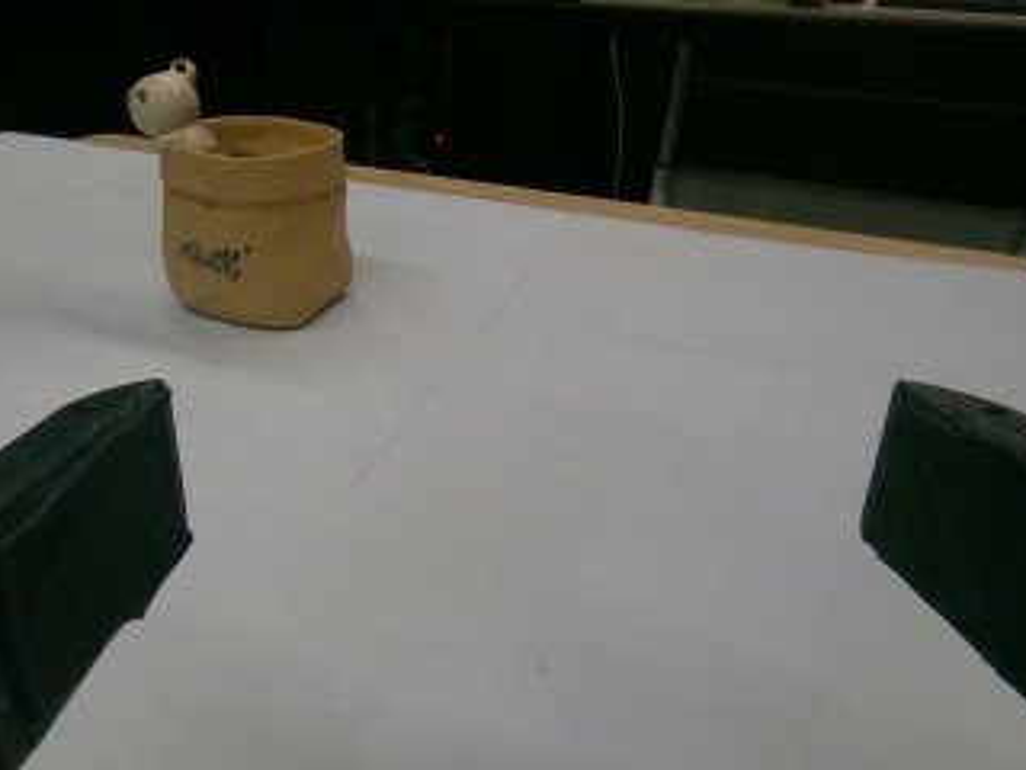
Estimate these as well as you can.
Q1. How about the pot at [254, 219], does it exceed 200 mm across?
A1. No

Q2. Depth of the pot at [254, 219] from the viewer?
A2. 282 mm

